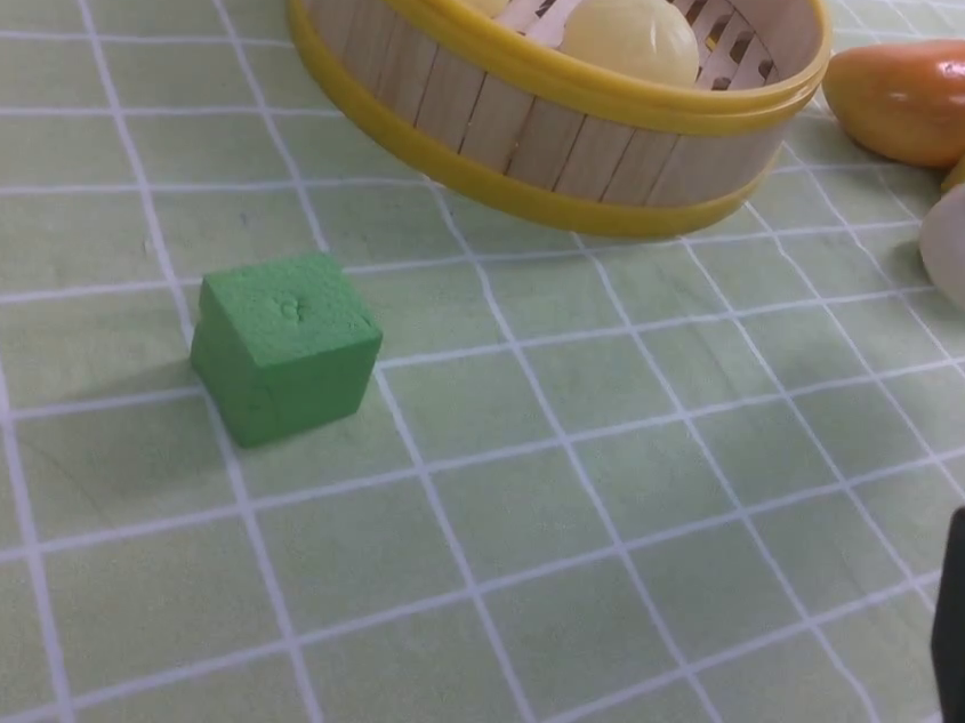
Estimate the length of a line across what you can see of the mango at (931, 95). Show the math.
Physical size: about 6.3 cm
Opposite edges: (927, 41), (937, 167)
Size in the image = sqrt((937 - 927)^2 + (167 - 41)^2) = 126 px
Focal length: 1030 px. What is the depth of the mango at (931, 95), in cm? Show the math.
Distance = focal length * physical size / size in the image = 1030 * 6.3 / 126 = 51.5 cm
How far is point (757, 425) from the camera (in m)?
0.379
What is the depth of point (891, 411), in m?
0.417
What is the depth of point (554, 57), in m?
0.351
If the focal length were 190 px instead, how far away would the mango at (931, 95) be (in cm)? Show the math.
Distance = focal length * physical size / size in the image = 190 * 6.3 / 126 = 9.5 cm
